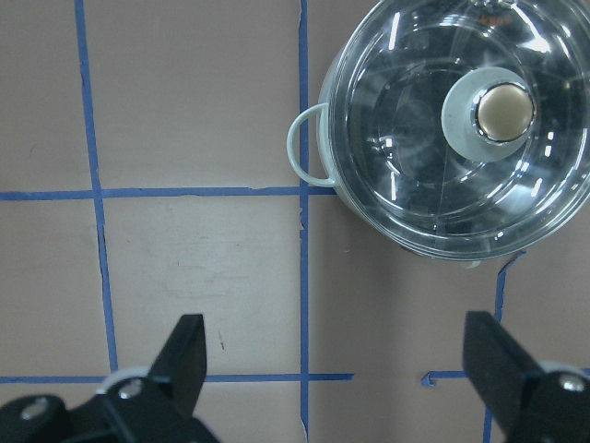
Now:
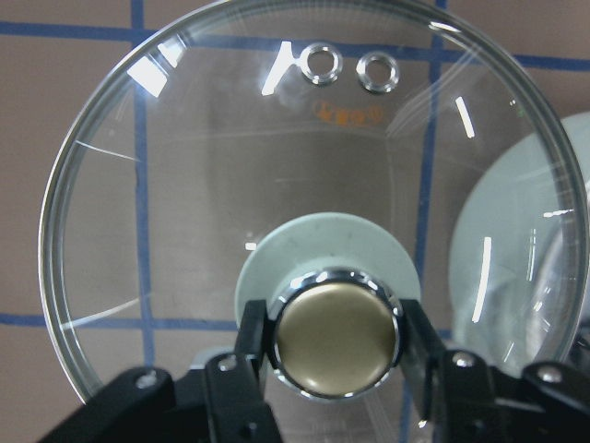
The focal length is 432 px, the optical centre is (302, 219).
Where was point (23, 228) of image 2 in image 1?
[3, 129]
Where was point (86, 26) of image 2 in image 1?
out of view
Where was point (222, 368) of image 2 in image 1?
on the gripper
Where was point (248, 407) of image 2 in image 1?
on the gripper
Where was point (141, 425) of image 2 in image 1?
on the gripper
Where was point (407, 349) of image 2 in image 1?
on the gripper
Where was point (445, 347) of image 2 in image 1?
on the gripper
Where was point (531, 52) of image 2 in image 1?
out of view
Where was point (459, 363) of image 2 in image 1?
on the gripper
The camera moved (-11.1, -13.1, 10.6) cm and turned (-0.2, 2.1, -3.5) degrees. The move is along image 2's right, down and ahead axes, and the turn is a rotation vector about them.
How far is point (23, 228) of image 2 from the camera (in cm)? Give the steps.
Match in image 1: (3, 129)
Lens distortion: small
Without the rotation = (3, 129) rotated by (0.2, -2.1, 3.5) degrees = (-15, 106)
Disparity in y = 106 - 228 = -122 px
Pixels from centre = 106 - 219 = -113 px
Depth = (focal length · move down - pixels from centre · move ahead) / disparity = (432 · (-13.1) - (-113) · 10.6) / (-122) = (-5659.2 - (-1197.8)) / (-122) = -4461.4 / (-122) = 36.6 cm
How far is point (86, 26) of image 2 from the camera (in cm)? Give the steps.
Match in image 1: out of view, so can't triangulate
Depth by eye ≈ 33.2 cm
